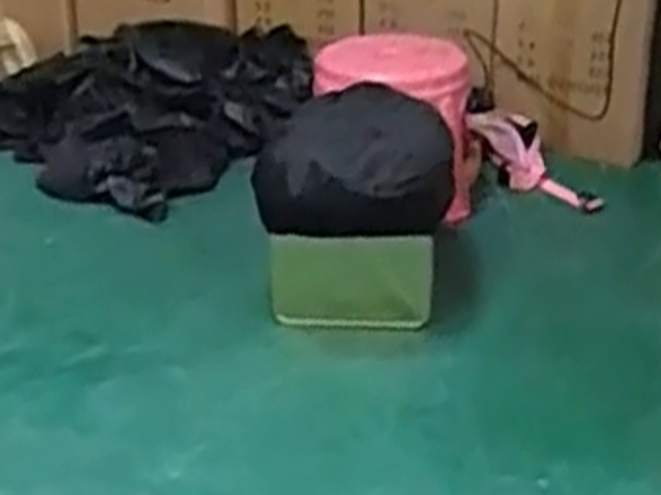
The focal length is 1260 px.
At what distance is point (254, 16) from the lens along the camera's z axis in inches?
103.23

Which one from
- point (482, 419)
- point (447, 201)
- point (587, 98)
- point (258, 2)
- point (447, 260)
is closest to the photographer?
point (482, 419)

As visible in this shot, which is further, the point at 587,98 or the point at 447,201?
the point at 587,98

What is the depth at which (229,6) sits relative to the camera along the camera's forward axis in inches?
102.30

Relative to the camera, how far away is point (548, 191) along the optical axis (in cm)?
222.1

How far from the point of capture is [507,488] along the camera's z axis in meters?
1.458

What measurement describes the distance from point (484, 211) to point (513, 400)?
0.572 m

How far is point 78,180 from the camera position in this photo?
7.405 ft

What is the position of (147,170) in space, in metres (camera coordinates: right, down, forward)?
(-0.318, -0.134, 2.212)

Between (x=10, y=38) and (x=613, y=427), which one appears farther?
(x=10, y=38)

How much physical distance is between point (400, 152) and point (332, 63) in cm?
42.0

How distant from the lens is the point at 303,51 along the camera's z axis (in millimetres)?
2407

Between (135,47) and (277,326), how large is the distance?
810 millimetres

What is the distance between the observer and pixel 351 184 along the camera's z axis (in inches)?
67.11

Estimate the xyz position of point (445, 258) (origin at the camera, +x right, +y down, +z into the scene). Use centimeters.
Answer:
(18.6, 1.7, 202.9)

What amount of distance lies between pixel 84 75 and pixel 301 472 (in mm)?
1179

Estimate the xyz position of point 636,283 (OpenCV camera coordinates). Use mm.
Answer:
(467, 55, 1900)

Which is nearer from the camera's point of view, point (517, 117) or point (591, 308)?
point (591, 308)

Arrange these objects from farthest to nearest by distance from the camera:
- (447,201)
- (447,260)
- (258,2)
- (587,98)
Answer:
(258,2), (587,98), (447,260), (447,201)

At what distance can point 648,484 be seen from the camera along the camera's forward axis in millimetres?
1493

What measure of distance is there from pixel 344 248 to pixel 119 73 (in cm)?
85.2

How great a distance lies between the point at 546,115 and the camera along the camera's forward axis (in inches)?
91.23

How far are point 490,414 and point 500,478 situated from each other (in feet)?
0.494
